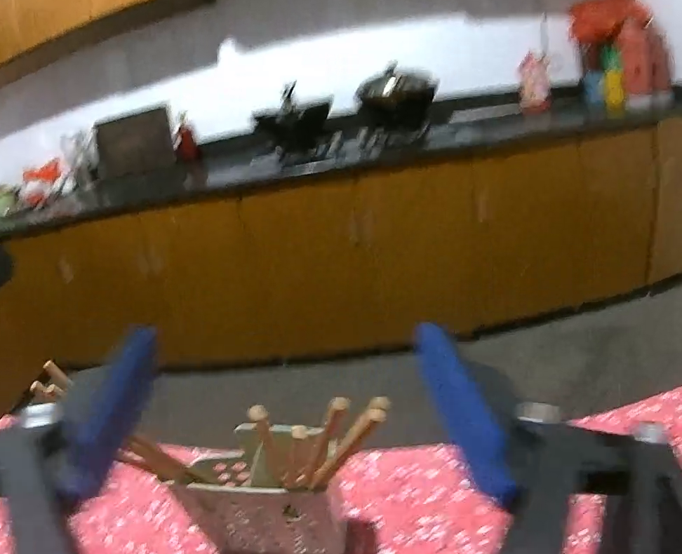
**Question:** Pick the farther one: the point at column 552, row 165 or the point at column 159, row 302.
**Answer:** the point at column 159, row 302

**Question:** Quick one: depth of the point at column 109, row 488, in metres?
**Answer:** 0.43 m

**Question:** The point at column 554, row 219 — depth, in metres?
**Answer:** 1.38 m

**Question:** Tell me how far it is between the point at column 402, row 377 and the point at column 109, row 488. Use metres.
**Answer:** 1.19 m

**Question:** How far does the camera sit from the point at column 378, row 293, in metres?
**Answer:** 1.50 m

